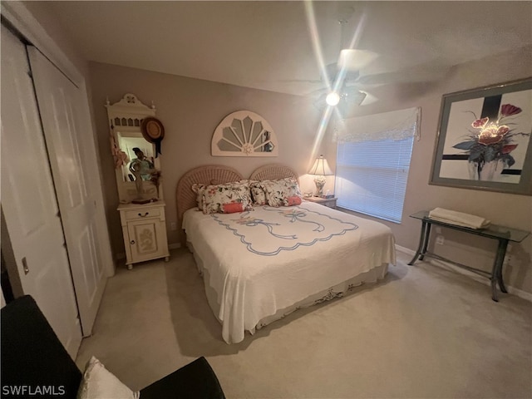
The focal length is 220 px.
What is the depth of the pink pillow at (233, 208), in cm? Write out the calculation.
Endpoints: (220, 209), (243, 206)
Actual size ≈ 29.6 cm
Size in pixels = √((243 - 220)² + (209 - 206)²) = 23 px
Depth = focal length · actual size / size in pixels = 220 · 29.6 / 23 = 283.1 cm
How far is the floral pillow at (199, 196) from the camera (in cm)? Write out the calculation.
Endpoints: (203, 183), (198, 209)
Actual size ≈ 36.7 cm
Size in pixels = √((203 - 198)² + (209 - 183)²) = 26 px
Depth = focal length · actual size / size in pixels = 220 · 36.7 / 26 = 310.5 cm
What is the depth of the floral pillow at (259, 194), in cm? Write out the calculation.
Endpoints: (255, 181), (260, 205)
Actual size ≈ 37.7 cm
Size in pixels = √((260 - 255)² + (205 - 181)²) = 25 px
Depth = focal length · actual size / size in pixels = 220 · 37.7 / 25 = 331.8 cm
